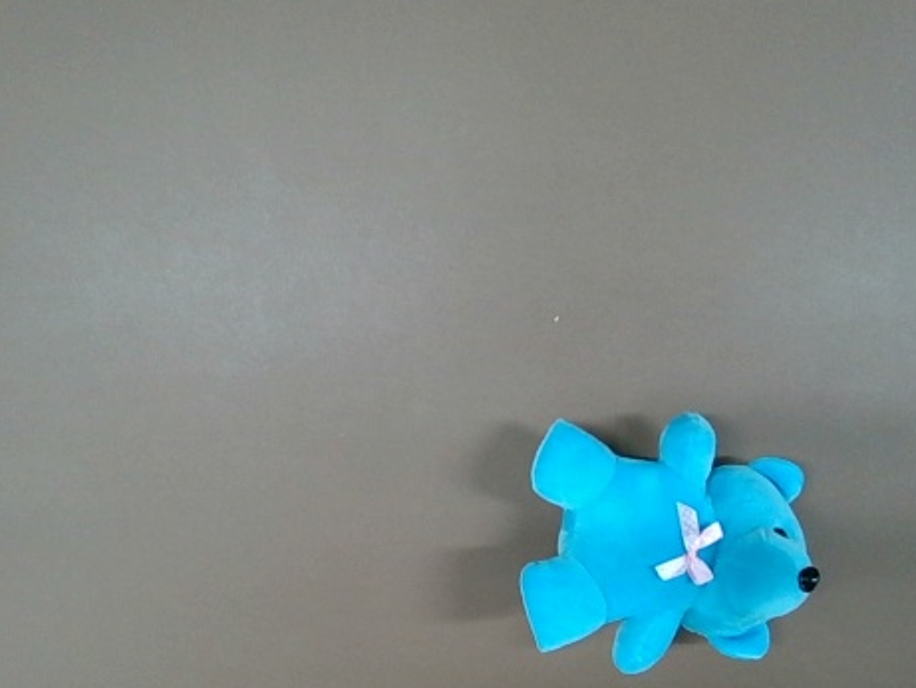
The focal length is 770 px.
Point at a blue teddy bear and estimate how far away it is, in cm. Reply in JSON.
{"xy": [656, 549], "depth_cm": 51.1}
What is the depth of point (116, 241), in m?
0.532
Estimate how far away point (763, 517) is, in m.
0.519
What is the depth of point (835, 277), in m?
0.516
